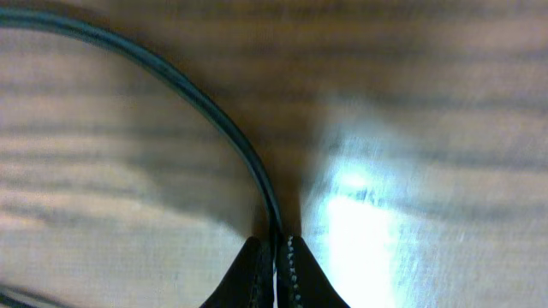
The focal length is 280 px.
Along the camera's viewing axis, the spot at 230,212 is 9.0 centimeters out.
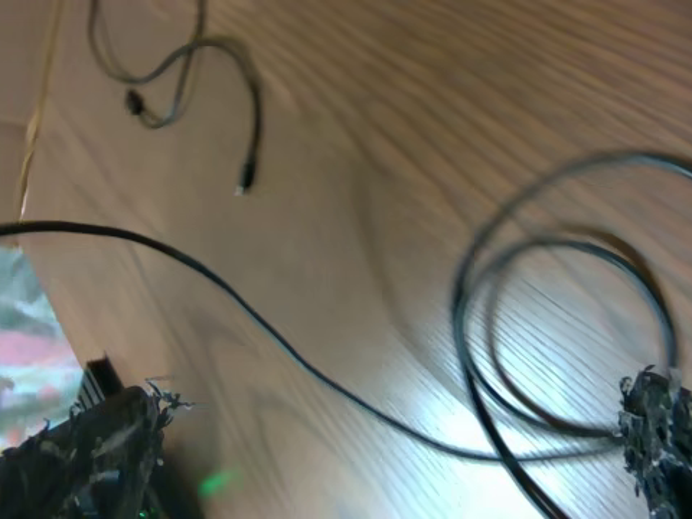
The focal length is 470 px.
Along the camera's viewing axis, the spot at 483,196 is 25.0 centimeters out.
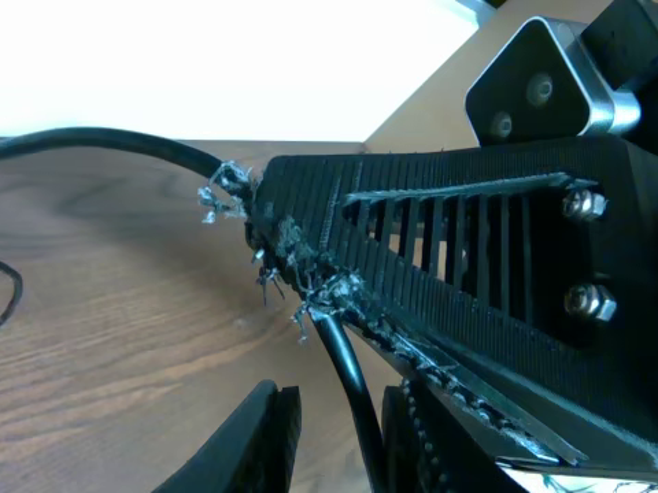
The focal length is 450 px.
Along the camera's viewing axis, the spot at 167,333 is 53.7 centimeters out.
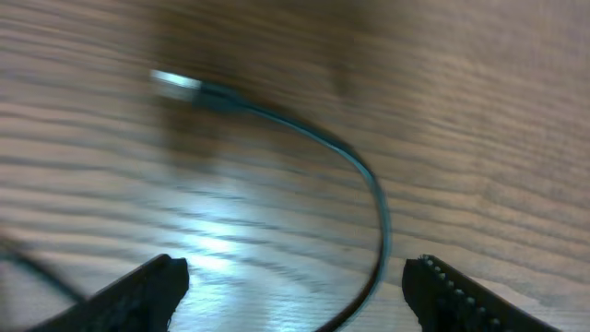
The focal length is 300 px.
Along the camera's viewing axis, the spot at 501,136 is 16.9 centimeters out.
